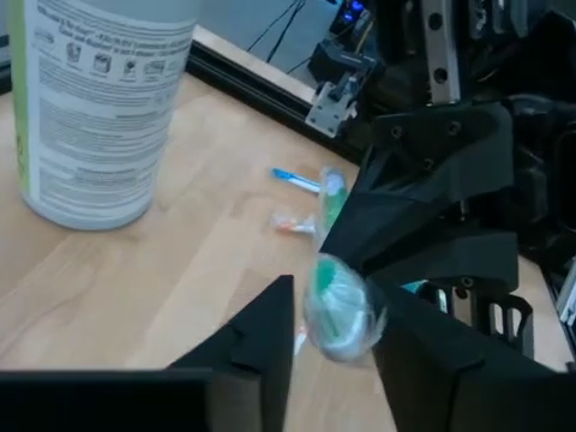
> Tell me how the hand must move, in its own frame, to be at the green accent located at x=18, y=43. (in centimeters)
You'd move 17.2 cm left, 7.6 cm up and 15.1 cm forward.
